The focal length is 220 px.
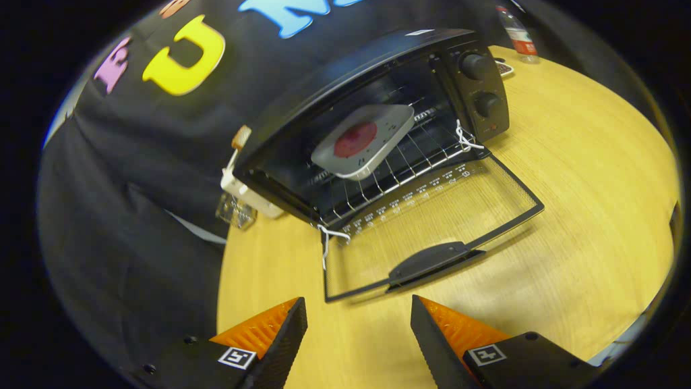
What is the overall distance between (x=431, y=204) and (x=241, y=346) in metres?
0.28

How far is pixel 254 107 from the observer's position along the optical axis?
0.59 m

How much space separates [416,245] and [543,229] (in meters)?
0.16

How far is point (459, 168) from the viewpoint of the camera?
11.20 inches

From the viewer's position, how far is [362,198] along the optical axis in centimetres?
33.5

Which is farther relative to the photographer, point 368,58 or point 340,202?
point 340,202

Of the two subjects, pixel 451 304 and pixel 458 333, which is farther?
pixel 451 304

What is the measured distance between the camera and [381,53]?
193 mm

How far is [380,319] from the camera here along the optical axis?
0.22 m

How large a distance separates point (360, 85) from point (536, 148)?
0.27 meters

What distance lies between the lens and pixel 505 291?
15.0 centimetres

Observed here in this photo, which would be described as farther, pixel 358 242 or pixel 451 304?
pixel 358 242

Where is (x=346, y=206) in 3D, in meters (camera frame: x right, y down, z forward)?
(0.001, 0.021, 0.338)

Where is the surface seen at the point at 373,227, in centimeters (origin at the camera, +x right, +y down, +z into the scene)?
(4.1, 5.5, 31.8)

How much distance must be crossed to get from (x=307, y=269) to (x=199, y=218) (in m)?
0.76

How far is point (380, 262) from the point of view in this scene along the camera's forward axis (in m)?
0.27

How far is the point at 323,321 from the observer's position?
10.33 inches

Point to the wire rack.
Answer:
(396,167)

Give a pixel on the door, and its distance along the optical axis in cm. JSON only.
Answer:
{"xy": [435, 228], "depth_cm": 25.6}

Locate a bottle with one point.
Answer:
(520,34)

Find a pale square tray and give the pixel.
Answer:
(384, 137)
